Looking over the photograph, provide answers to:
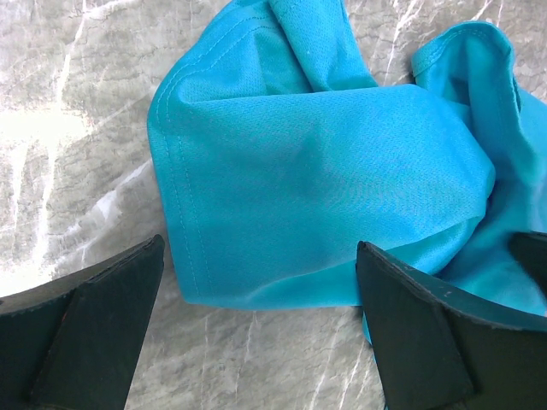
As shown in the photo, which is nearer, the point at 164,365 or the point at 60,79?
the point at 60,79

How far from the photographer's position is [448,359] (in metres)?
0.072

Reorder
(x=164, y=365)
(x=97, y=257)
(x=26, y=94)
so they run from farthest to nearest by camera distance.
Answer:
(x=164, y=365), (x=97, y=257), (x=26, y=94)

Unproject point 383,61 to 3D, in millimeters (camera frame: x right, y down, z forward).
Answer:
(80, -105, 239)

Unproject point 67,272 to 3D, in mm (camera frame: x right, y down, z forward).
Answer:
(-104, 33, 168)

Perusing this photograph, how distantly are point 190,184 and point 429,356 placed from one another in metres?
0.138

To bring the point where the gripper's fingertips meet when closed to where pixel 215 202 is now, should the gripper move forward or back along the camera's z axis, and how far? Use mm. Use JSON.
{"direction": "forward", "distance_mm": 35}

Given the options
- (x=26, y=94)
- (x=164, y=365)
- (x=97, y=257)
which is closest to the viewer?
(x=26, y=94)

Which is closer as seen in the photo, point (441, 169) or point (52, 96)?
point (52, 96)

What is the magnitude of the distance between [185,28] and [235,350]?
19.4 centimetres

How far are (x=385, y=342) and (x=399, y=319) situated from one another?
0.054ft

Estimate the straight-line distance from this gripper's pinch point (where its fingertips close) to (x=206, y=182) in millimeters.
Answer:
53

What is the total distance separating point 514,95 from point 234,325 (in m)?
0.222

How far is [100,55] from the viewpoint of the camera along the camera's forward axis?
163mm

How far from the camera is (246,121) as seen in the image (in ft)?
0.558

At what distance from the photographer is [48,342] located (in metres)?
0.074

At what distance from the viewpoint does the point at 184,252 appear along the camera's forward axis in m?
0.185

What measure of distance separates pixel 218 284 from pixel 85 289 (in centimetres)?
10.4

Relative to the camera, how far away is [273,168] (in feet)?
0.595

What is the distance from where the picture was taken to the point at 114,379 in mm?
105

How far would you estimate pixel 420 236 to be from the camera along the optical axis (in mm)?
194

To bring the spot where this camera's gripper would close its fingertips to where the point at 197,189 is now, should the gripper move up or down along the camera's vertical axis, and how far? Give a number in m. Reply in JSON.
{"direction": "up", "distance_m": 0.027}

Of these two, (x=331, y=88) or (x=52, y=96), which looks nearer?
(x=52, y=96)

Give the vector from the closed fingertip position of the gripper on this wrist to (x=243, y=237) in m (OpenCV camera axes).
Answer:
(-0.010, 0.000, 0.038)

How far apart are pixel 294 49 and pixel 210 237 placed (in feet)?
0.373

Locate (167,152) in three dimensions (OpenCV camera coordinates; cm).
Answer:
(-5.5, -2.9, 17.6)

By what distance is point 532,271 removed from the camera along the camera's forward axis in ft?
0.656
